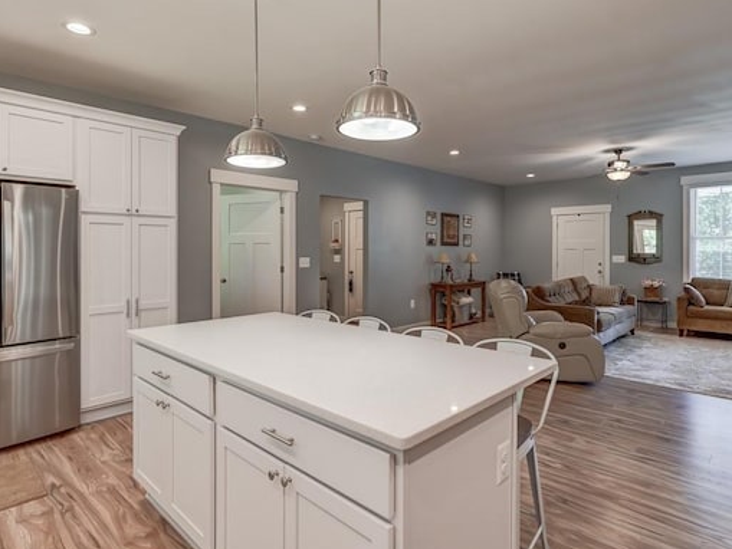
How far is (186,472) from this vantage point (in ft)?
6.08

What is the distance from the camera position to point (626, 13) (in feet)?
8.17

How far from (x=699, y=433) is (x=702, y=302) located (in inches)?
172

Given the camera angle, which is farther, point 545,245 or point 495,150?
point 545,245

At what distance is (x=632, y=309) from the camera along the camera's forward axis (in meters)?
6.57

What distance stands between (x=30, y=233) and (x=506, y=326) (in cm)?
425

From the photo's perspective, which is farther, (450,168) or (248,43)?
(450,168)

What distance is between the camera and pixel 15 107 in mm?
2956

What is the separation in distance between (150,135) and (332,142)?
7.54 feet

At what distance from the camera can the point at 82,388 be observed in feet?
10.8

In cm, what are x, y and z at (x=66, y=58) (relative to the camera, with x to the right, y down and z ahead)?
(-205, -148, 300)

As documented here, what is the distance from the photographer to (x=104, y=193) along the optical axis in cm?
336

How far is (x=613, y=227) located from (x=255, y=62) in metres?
7.16

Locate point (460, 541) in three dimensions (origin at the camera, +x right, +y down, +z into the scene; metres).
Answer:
(0.28, 0.78, 1.27)

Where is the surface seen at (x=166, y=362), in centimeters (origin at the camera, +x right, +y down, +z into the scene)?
(-92, 41, 200)

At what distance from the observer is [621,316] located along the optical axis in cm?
618

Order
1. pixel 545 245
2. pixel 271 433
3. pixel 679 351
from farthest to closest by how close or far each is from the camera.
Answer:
pixel 545 245, pixel 679 351, pixel 271 433

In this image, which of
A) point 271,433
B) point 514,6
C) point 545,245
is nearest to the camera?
point 271,433

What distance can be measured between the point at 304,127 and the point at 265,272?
1.73m

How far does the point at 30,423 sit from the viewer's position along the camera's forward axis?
3.00 m

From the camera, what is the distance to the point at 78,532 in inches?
81.1

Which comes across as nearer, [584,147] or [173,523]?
[173,523]

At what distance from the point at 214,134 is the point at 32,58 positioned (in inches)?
63.9
